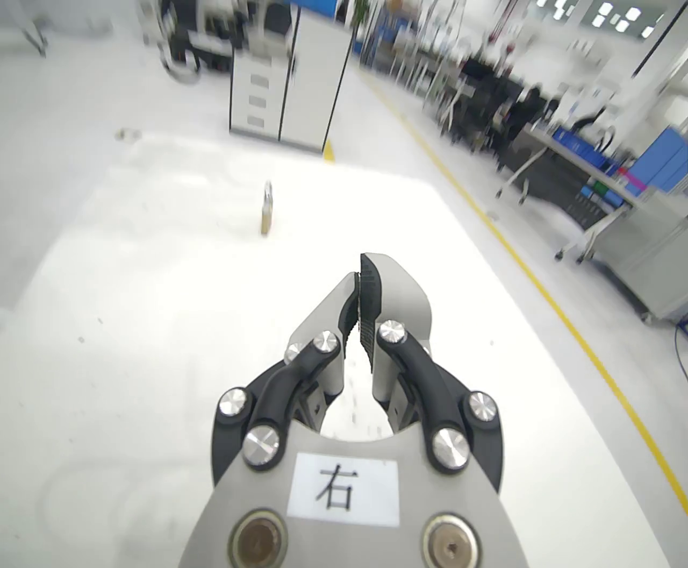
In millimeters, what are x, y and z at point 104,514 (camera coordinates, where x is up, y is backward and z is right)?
(-157, -140, -158)

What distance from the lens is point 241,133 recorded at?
7.066 feet

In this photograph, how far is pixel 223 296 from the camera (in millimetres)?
273

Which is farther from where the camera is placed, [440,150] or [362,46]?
[362,46]

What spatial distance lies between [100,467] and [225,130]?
8.232 ft

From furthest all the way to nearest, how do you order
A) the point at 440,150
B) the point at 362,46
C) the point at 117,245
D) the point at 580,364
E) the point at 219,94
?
the point at 362,46 → the point at 440,150 → the point at 219,94 → the point at 580,364 → the point at 117,245

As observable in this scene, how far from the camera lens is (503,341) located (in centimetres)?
33.3

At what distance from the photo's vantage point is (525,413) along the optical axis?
26.7cm

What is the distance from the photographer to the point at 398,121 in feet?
12.709

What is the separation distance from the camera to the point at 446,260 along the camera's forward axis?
1.384 feet

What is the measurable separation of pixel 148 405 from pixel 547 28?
748.7 centimetres

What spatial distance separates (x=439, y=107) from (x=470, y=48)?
173.4 cm

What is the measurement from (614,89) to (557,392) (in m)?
4.262

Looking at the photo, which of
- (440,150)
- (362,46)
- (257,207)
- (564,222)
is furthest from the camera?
(362,46)

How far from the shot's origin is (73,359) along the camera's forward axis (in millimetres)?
195

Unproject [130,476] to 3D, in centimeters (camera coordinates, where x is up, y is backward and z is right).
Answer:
(-14.1, -15.8, -15.0)

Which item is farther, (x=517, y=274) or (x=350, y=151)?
(x=350, y=151)

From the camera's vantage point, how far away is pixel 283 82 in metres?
1.919

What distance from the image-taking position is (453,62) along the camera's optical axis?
4.902 meters

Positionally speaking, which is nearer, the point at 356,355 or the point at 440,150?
the point at 356,355

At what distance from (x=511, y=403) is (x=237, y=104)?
2.534 metres

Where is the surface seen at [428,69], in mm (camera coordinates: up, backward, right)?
(4253, -5149, 1720)

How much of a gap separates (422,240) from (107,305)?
0.431 meters
